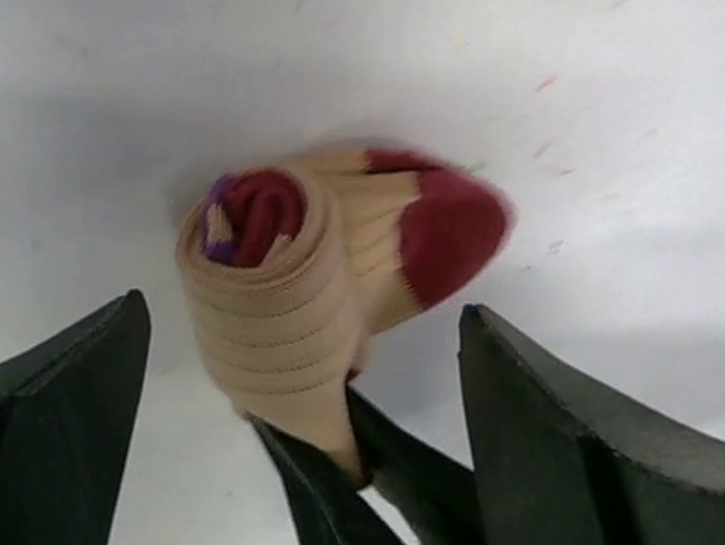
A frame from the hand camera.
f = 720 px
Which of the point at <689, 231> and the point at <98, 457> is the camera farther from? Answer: point at <689, 231>
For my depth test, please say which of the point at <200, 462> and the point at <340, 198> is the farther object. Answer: point at <200, 462>
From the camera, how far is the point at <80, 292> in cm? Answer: 20.9
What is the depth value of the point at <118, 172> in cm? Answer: 19.7
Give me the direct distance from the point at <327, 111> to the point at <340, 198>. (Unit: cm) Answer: 3.1
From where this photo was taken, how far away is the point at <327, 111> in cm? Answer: 22.4
